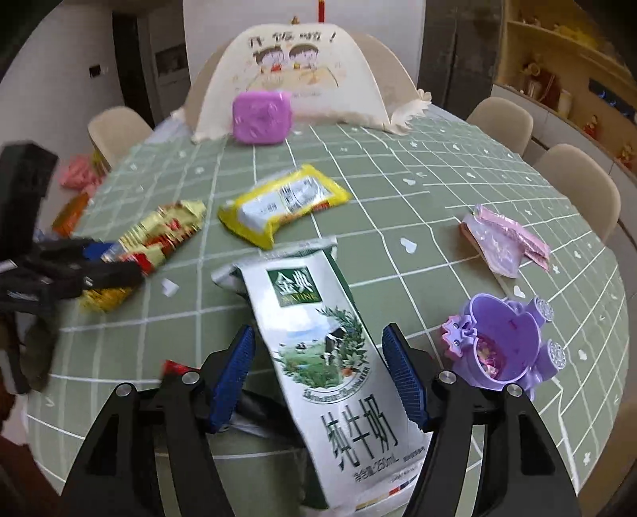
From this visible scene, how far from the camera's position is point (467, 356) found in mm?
106

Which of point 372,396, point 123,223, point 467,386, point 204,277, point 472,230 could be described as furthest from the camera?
point 123,223

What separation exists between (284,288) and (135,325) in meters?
0.127

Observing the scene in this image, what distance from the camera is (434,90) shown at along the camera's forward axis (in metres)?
1.342

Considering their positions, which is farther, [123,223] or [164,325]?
[123,223]

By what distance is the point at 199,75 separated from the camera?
49.2 cm

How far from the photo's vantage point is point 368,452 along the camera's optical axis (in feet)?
0.270

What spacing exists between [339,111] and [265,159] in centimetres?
18.7

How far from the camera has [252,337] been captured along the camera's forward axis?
0.367ft

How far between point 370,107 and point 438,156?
0.151 m

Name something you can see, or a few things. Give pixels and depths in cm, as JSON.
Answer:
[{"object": "flattened white-and-green milk carton", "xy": [331, 358], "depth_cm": 11.0}, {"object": "wrapper", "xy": [159, 239], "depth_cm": 17.6}, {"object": "purple toy cup", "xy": [506, 350], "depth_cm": 12.1}]

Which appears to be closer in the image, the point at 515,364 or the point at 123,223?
the point at 515,364

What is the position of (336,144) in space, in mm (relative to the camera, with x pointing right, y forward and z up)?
(25, 327, 181)

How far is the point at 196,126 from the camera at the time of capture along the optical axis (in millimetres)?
370

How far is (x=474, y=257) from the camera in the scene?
193 millimetres

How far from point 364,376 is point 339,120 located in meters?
0.421

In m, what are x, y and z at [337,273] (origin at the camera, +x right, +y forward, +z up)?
(0.010, 0.143, -0.003)

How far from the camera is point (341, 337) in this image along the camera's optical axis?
0.384ft
